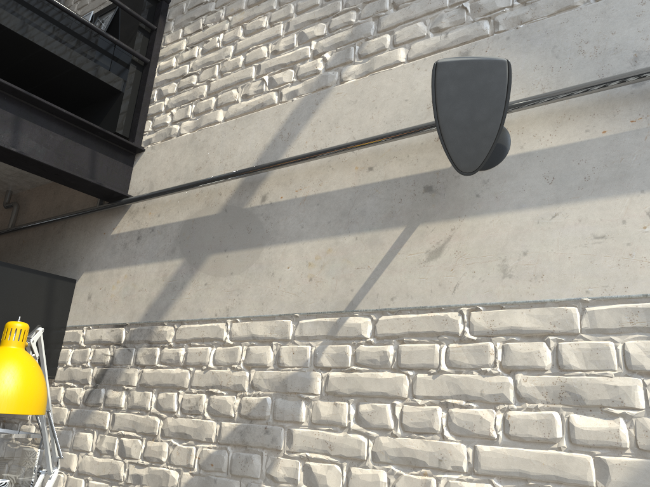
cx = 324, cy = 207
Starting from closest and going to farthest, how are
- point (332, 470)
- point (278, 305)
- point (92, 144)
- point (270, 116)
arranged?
point (332, 470), point (278, 305), point (270, 116), point (92, 144)

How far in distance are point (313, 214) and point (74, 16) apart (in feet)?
4.60

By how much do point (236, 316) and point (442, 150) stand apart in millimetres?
854

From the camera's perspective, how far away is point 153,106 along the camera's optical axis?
2560 mm

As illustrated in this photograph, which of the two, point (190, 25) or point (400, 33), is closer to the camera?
point (400, 33)

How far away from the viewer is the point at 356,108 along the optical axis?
184cm

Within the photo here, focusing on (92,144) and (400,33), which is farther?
(92,144)

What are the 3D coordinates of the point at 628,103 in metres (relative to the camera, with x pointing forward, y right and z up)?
(1.34, 0.72, 0.25)

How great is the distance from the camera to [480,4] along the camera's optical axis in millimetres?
1687

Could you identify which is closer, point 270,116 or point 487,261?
point 487,261

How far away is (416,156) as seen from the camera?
5.39ft

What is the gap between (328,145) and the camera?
73.2 inches

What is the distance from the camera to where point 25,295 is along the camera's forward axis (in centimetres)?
228

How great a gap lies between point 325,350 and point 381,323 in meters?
0.20

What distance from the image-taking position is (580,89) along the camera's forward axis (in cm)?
136

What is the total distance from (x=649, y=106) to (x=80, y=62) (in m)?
2.13

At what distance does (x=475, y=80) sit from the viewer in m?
1.27

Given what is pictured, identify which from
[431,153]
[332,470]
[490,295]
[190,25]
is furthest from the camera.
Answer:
[190,25]

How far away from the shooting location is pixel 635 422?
1.14 m

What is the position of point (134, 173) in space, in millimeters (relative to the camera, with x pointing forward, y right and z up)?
(2475, -838, 148)

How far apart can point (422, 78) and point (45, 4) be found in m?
1.76

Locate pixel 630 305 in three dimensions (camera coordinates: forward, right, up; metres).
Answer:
(1.20, 0.65, -0.21)

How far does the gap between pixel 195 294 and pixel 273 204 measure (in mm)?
438
